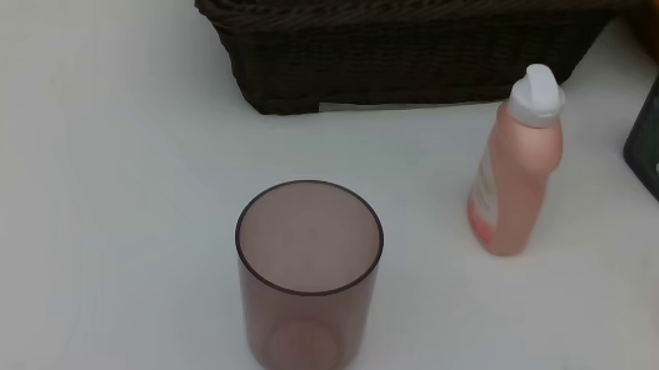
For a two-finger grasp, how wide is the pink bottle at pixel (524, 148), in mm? I'd say 40 millimetres.
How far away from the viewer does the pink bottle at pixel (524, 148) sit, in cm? 41.3 centimetres.
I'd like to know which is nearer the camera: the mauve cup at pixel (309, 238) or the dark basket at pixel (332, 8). Should be the mauve cup.
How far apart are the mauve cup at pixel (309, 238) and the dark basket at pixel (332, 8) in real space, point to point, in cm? They're about 15.5 centimetres apart.
